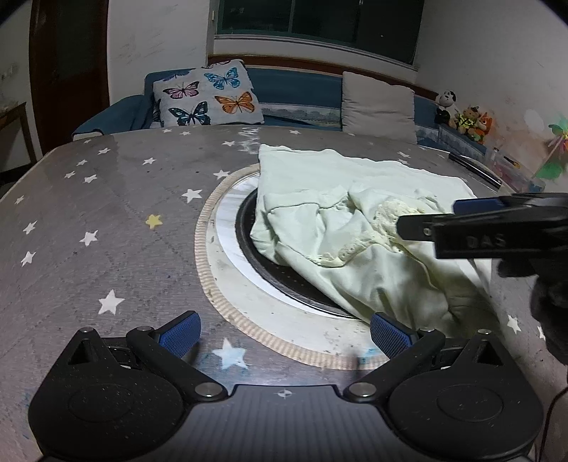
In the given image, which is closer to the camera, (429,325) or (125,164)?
(429,325)

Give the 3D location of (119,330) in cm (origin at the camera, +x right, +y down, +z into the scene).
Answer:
(-12.2, 5.9, 15.9)

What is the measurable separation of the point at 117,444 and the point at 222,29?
277.4 cm

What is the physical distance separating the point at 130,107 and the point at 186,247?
158.2cm

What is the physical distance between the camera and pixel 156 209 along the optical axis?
0.874 ft

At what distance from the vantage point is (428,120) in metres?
1.765

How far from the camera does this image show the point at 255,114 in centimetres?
144.5

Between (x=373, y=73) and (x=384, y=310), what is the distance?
8.560ft

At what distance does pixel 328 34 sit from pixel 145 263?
2773 millimetres

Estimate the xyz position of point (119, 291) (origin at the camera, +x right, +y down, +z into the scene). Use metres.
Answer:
(-0.137, 0.034, 0.184)

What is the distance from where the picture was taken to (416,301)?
166 millimetres

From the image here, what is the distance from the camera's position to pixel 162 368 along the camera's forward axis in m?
0.069

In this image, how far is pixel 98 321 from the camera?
0.160m

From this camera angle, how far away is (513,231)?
8.6 centimetres

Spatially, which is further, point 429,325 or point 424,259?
point 424,259

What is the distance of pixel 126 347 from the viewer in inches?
3.32

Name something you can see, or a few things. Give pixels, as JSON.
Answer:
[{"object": "round inset ring", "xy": [212, 248]}]

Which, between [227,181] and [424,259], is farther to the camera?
[227,181]
